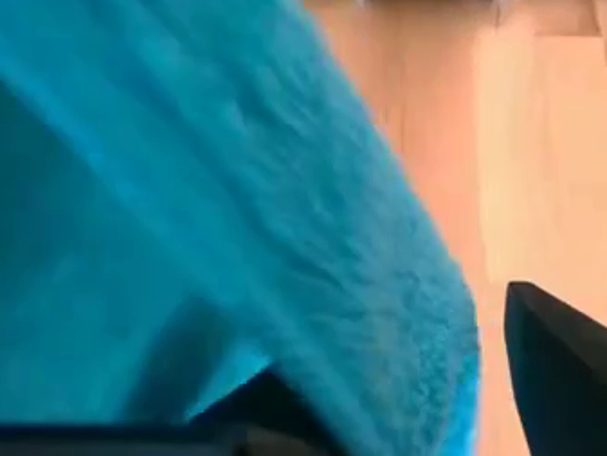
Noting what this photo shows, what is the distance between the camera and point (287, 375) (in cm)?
6.9

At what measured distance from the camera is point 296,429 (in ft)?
0.20

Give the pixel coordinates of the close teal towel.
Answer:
(85,202)

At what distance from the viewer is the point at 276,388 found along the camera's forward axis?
69mm

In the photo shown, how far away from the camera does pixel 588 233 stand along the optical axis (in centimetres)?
32.5

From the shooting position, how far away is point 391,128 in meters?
0.38

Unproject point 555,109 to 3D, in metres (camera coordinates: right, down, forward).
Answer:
(0.166, -0.078, 0.366)

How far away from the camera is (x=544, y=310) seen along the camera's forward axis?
8.9 cm

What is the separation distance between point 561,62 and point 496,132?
0.08 metres

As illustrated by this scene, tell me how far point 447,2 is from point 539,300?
37.9 centimetres

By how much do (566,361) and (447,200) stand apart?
0.922 feet

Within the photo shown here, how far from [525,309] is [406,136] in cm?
29.3

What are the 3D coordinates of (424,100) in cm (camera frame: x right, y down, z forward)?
(8.1, -8.5, 38.5)

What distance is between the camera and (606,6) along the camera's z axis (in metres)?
0.40

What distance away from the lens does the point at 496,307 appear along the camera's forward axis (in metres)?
0.31
